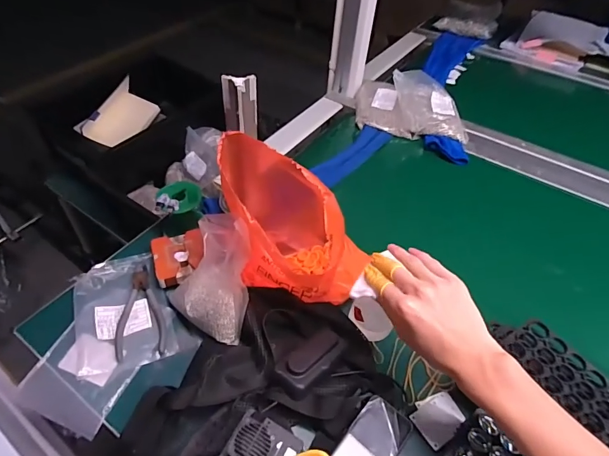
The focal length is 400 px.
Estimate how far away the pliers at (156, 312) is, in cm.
56.7
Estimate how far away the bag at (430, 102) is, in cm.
90.2
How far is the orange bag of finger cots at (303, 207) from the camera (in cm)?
54.3
